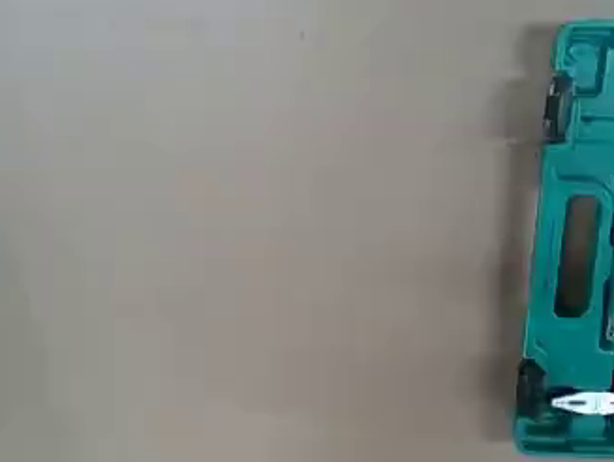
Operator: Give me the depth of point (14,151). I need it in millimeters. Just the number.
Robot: 604
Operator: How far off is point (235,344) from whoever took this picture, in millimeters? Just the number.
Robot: 631
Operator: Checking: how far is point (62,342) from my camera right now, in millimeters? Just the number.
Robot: 643
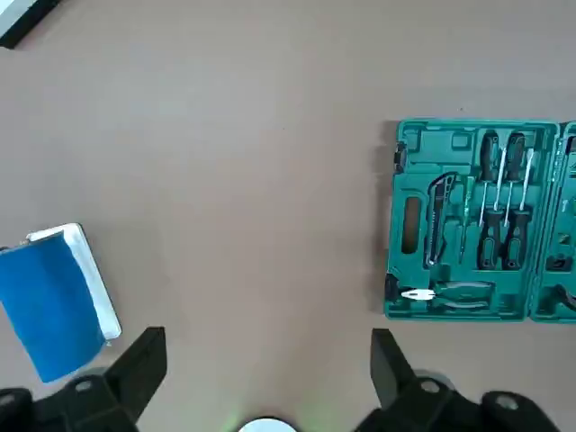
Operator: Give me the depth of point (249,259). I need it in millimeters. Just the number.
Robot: 656
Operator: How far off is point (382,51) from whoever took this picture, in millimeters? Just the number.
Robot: 566
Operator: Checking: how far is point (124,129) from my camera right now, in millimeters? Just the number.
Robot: 611
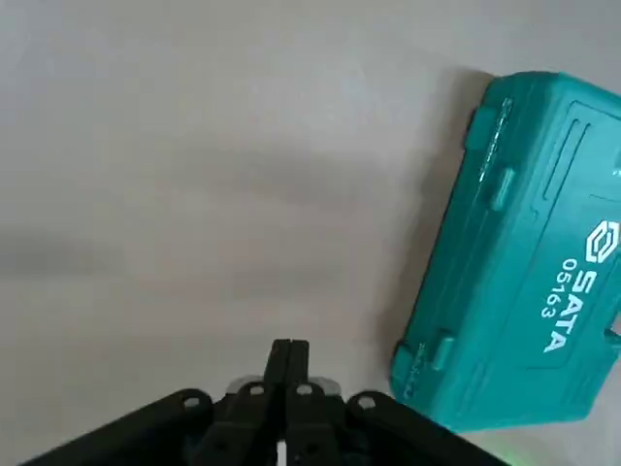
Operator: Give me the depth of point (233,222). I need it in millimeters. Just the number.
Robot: 292
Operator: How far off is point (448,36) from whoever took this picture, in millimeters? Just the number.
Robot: 305
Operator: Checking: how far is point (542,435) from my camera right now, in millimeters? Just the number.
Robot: 605
